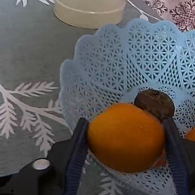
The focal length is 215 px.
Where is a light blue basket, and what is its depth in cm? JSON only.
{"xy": [161, 57], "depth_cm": 27.1}
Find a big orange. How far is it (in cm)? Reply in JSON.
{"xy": [126, 142], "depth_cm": 9.5}
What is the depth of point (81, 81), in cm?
19.6
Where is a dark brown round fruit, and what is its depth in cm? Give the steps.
Position in the image: (154, 103)
Endpoints: (139, 92), (173, 114)
Span in pixels = sqrt((173 - 139)^2 + (114 - 92)^2) = 40 px
Physical span: about 4.1 cm
Depth = focal length * physical span / span in pixels = 215 * 4.1 / 40 = 22.0 cm
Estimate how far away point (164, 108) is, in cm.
20.5
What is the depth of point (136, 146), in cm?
9.5
